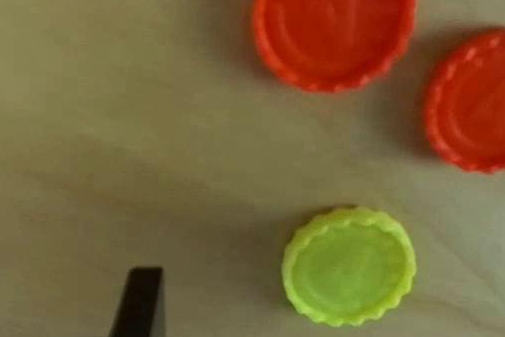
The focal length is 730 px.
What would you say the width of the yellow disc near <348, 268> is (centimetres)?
~3.2 centimetres.
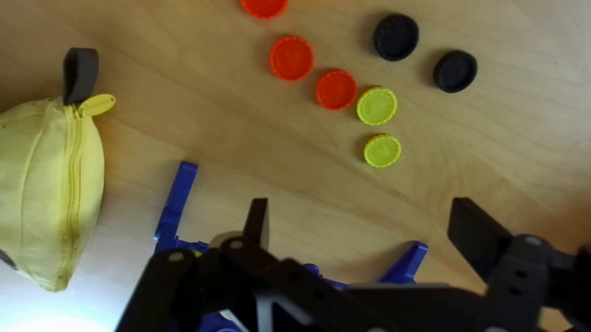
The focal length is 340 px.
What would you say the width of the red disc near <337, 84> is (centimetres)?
~3.1 centimetres.
